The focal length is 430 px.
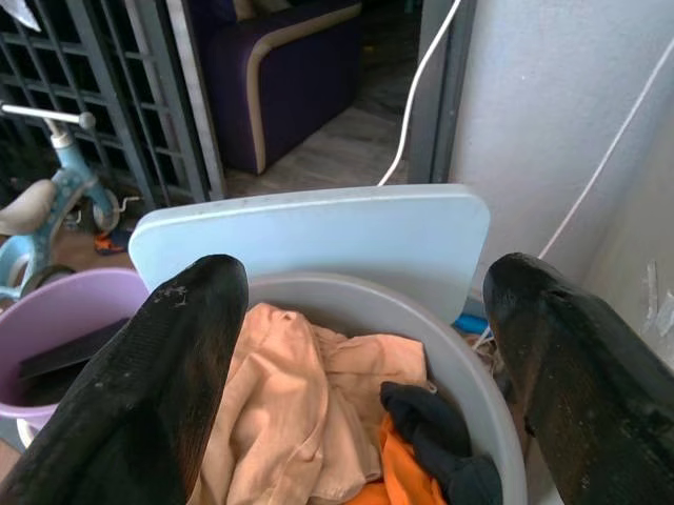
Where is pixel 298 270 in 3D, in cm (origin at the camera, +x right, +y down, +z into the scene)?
(-4.0, 1.9, 43.2)

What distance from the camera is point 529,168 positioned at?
856mm

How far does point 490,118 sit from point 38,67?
120.8 centimetres

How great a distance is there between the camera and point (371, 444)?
0.355 m

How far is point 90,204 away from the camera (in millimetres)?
1260

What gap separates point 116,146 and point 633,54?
1260 mm

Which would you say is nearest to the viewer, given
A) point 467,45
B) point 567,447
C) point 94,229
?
point 567,447

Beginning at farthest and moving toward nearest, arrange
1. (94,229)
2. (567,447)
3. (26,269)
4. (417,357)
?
(94,229)
(26,269)
(417,357)
(567,447)

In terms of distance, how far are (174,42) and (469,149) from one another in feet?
2.639

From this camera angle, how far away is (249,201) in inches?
16.77

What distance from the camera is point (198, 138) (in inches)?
50.23

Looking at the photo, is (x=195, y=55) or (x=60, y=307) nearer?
(x=60, y=307)

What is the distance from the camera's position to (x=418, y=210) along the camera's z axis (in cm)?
43.7

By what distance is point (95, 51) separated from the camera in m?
1.056

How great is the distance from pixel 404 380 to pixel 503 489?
0.139 m

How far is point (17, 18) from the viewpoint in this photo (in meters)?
1.092

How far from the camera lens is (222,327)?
0.279 feet

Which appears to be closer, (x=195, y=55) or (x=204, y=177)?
(x=195, y=55)

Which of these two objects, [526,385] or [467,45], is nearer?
[526,385]

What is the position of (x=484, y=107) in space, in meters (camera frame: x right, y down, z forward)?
(0.285, -0.281, 0.827)

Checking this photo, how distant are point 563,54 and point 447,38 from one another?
0.654ft

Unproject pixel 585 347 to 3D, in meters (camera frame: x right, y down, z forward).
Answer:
(0.038, 0.015, 0.065)
